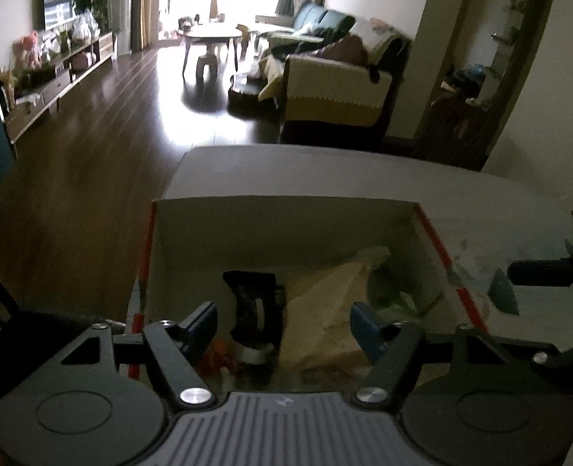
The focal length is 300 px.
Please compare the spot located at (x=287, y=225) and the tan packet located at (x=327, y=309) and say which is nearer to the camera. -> The tan packet
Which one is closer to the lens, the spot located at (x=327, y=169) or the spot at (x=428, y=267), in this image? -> The spot at (x=428, y=267)
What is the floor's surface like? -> Dark, shiny and wood-like
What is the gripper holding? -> Nothing
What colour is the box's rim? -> Red
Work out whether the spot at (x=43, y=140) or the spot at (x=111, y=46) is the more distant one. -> The spot at (x=111, y=46)
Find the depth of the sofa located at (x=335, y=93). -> 176 cm
